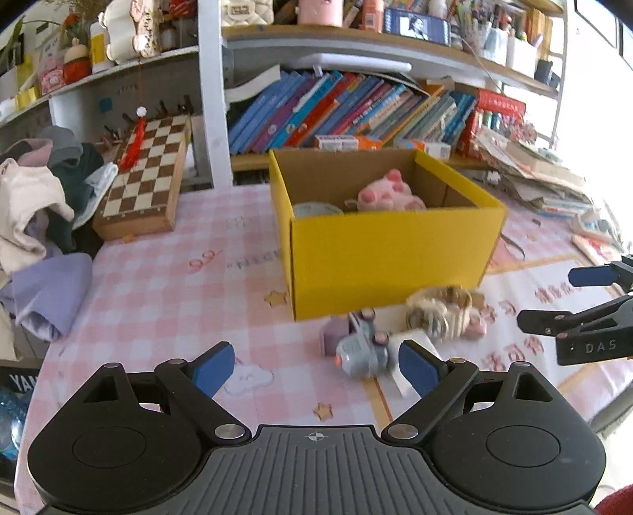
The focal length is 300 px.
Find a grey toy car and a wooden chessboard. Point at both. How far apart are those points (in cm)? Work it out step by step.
Grey toy car: at (361, 353), depth ≈ 23.0 cm
Wooden chessboard: at (139, 204), depth ≈ 40.3 cm
Difference in the image plane ≈ 36.5 cm
Depth difference = 40.3 − 23.0 = 17.3 cm
Distance = √(difference in the image plane² + depth difference²) = √(36.5² + 17.3²) = 40.4 cm
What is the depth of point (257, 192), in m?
0.547
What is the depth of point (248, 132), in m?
0.589
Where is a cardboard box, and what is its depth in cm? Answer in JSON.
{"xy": [343, 263], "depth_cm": 26.4}
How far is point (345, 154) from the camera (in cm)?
40.9
